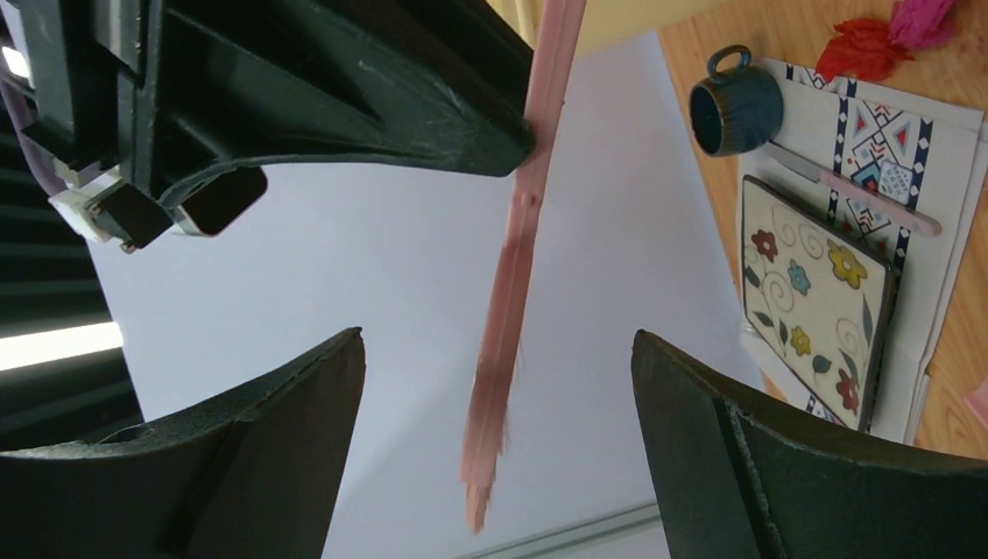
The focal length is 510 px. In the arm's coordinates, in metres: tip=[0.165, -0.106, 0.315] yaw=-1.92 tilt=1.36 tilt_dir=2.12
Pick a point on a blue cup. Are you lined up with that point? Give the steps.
Blue cup: pixel (732, 111)
Going straight down, the gripper lands: right of the picture
Error right in the picture: about -0.042 m
Error up in the picture: about -0.350 m
Picture right, in the arm's axes = (cos(yaw), sin(yaw)) = (cos(-1.92), sin(-1.92)) = (-0.342, -0.940)
Picture up, in the arm's axes = (-sin(yaw), cos(yaw)) = (0.940, -0.342)
Move = error right * picture right + error up * picture up = -0.042 * (-0.342, -0.940) + (-0.350) * (0.940, -0.342) = (-0.315, 0.159) m
Goal = tip + move = (0.165, -0.106) + (-0.315, 0.159) = (-0.150, 0.053) m
Length of the move = sqrt((-0.315)^2 + 0.159^2) = 0.353 m
Lined up (within 0.02 m)? 0.353 >= 0.02, so no
